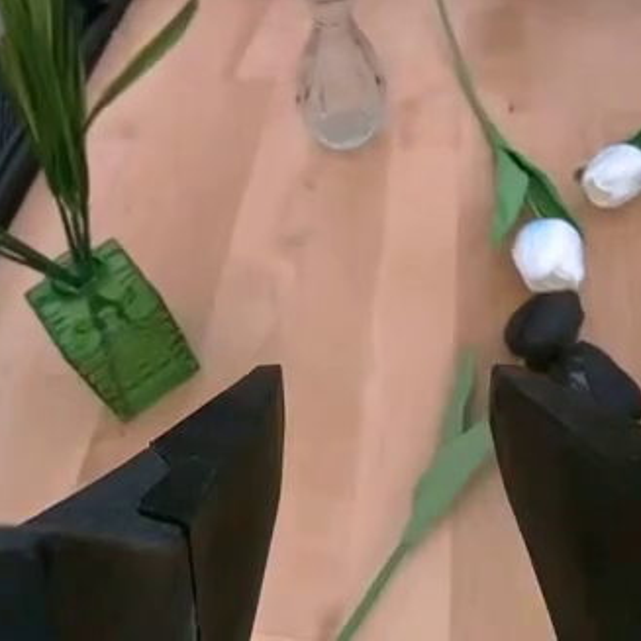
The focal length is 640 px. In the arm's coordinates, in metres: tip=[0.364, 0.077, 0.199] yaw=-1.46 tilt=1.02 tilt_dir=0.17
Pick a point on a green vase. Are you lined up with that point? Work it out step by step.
Green vase: pixel (106, 318)
Going straight down, the gripper lands at: (408, 636)
Error right in the image: about -0.129 m
Error up in the image: about 0.121 m
Image right, in the arm's axes = (cos(yaw), sin(yaw)) = (cos(-1.46), sin(-1.46)) = (0.111, -0.994)
Image up, in the arm's axes = (-sin(yaw), cos(yaw)) = (0.994, 0.111)
Move = error right * image right + error up * image up = -0.129 * (0.111, -0.994) + 0.121 * (0.994, 0.111) = (0.106, 0.142) m
Target = tip + move = (0.364, 0.077) + (0.106, 0.142) = (0.470, 0.219) m
Distance to move = sqrt(0.106^2 + 0.142^2) = 0.177 m
Lined up (within 0.02 m)? 0.177 >= 0.02, so no
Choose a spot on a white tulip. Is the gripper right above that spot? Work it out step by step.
White tulip: pixel (547, 251)
Going straight down, the gripper lands at: (408, 636)
Error right in the image: about 0.087 m
Error up in the image: about 0.174 m
Image right, in the arm's axes = (cos(yaw), sin(yaw)) = (cos(-1.46), sin(-1.46)) = (0.111, -0.994)
Image up, in the arm's axes = (-sin(yaw), cos(yaw)) = (0.994, 0.111)
Move = error right * image right + error up * image up = 0.087 * (0.111, -0.994) + 0.174 * (0.994, 0.111) = (0.183, -0.067) m
Target = tip + move = (0.364, 0.077) + (0.183, -0.067) = (0.547, 0.010) m
Distance to move = sqrt(0.183^2 + (-0.067)^2) = 0.195 m
Lined up (within 0.02 m)? 0.195 >= 0.02, so no
